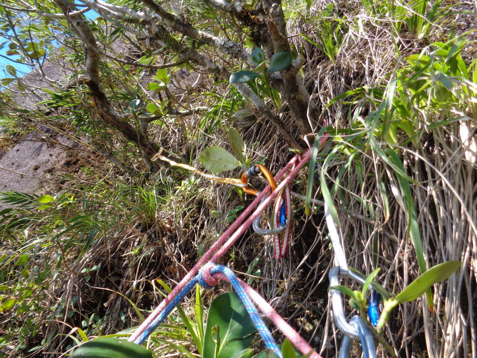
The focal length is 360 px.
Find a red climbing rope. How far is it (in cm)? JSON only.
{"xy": [228, 236], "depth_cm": 60.4}
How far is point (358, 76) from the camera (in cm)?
81.6
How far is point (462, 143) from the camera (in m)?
0.514
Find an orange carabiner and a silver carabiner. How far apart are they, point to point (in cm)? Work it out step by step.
Orange carabiner: at (266, 176), depth ~ 65.1 cm
Silver carabiner: at (269, 230), depth ~ 61.7 cm
Offset in the image plane ~ 9.4 cm
Depth offset = 65.1 - 61.7 = 3.4 cm
Distance = sqrt(offset in the image plane**2 + depth offset**2) = sqrt(9.4**2 + 3.4**2) = 10.0 cm
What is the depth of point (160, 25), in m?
0.798
